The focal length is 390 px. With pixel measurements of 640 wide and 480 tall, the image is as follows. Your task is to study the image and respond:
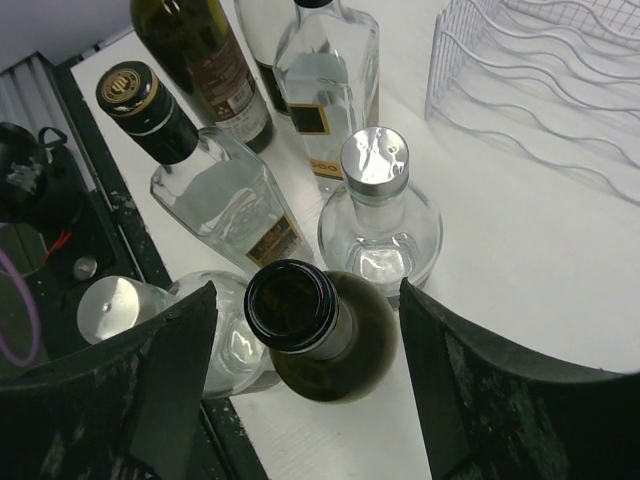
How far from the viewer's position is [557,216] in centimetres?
40.1

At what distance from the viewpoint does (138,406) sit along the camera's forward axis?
8.6cm

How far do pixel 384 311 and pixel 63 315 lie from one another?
411 millimetres

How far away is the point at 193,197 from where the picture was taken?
23.1 cm

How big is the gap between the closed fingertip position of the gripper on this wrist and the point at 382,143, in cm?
8.5

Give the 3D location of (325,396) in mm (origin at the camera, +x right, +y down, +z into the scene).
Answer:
(1, 80, 204)

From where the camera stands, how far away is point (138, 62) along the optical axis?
6.96 inches

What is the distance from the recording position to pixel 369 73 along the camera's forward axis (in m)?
0.280

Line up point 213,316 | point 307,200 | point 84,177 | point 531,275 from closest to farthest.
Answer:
point 213,316 → point 531,275 → point 307,200 → point 84,177

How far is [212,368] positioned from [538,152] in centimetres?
39.5

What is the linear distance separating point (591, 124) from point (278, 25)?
349 millimetres

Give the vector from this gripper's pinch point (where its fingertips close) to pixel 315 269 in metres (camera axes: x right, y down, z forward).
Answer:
(0.004, -0.011, -0.026)

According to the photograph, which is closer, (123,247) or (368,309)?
(368,309)

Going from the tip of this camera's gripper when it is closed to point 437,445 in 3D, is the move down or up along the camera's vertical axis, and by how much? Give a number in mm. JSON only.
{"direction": "down", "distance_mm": 34}

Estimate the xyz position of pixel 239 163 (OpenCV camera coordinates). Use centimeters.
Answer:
(-5.1, -4.8, 23.9)

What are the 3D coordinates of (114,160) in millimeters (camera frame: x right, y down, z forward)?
(-276, -108, 517)

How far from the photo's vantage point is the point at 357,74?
26.5cm

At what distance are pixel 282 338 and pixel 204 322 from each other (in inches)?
1.26

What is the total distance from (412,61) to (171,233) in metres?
0.364

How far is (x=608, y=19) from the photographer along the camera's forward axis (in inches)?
18.09

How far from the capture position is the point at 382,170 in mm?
185

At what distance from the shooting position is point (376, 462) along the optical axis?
1.170ft

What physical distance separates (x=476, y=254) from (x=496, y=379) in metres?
0.359

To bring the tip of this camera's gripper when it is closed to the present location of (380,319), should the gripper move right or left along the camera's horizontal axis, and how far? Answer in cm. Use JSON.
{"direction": "right", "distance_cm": 3.7}

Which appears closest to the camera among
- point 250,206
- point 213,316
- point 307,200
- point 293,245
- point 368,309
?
point 213,316

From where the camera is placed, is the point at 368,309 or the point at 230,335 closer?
the point at 368,309

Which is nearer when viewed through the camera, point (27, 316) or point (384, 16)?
point (27, 316)
